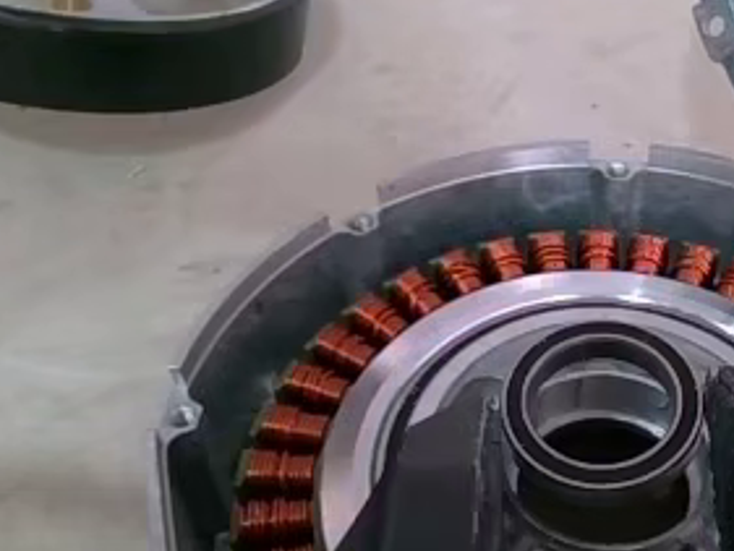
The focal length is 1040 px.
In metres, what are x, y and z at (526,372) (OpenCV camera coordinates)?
(0.016, 0.010, 0.103)

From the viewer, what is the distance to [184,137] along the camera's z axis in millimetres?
188

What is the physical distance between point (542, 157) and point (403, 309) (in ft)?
0.084

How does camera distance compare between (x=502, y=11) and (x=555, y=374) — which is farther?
(x=502, y=11)

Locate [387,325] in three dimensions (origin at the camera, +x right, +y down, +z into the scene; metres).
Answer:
(0.003, 0.006, 0.117)

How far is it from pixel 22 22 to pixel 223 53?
0.033m

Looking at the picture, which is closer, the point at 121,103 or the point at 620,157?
the point at 620,157

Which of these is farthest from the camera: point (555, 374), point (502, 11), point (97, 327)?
point (502, 11)

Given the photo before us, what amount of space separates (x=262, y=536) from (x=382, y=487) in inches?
1.26

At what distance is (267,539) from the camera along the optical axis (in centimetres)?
10.3

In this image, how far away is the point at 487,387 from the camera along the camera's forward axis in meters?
0.102

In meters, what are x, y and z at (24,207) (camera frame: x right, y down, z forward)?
(-0.054, -0.011, 0.176)

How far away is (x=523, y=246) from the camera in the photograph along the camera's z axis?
124 millimetres

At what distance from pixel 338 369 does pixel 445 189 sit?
0.026 m

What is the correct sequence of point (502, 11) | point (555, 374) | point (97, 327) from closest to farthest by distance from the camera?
point (555, 374) → point (97, 327) → point (502, 11)

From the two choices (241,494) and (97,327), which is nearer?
(241,494)

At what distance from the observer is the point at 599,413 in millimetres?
107

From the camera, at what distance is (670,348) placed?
105mm

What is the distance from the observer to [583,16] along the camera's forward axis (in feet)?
0.692

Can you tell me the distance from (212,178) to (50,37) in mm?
32

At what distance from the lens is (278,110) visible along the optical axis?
0.634 feet

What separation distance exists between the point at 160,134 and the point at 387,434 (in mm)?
103

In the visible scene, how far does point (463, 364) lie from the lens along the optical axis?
4.27 inches
